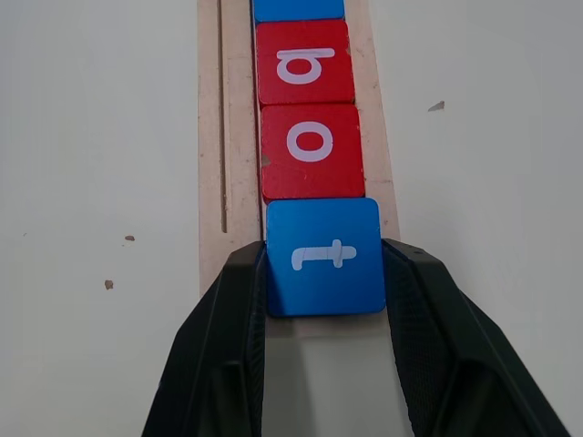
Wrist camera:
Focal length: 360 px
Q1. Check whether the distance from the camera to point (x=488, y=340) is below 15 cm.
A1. Yes

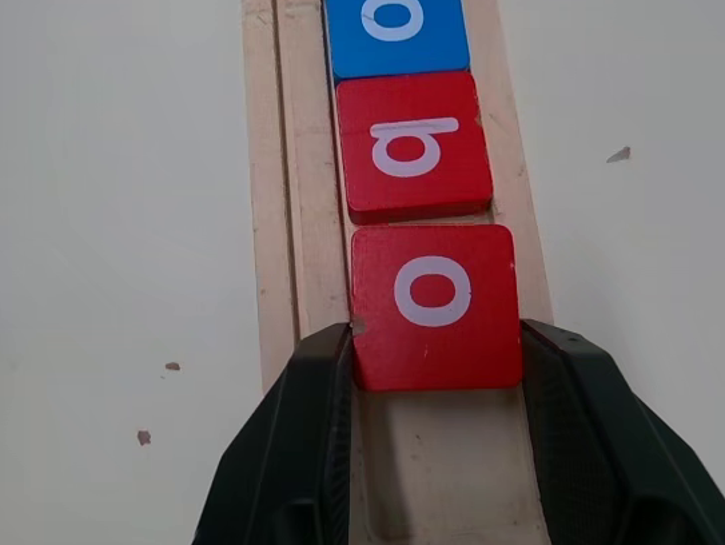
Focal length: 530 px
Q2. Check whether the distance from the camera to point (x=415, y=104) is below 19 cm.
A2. Yes

